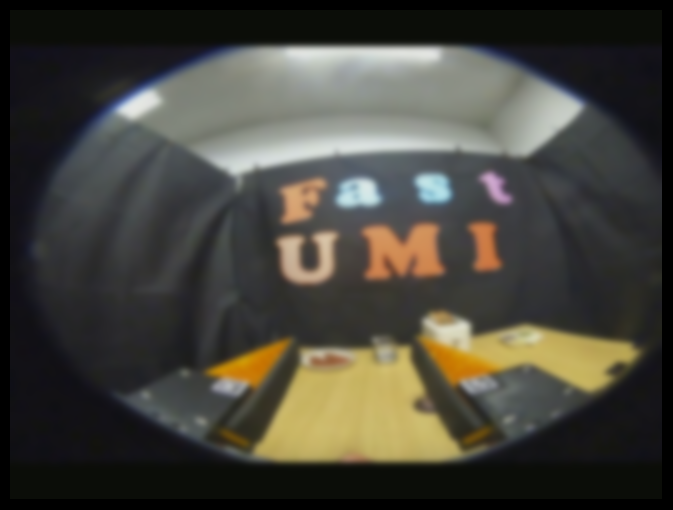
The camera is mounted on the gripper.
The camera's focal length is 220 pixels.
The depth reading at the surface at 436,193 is 34.7 in.
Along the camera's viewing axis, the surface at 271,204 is 40.7 in out.
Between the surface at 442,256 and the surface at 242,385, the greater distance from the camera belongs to the surface at 442,256.
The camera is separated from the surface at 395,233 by 35.0 in.
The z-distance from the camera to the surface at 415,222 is 34.6 in.
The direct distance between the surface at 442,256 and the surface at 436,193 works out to 12.8 in.
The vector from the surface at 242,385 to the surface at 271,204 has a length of 41.8 in.
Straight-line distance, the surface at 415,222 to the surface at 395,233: 4.1 in.
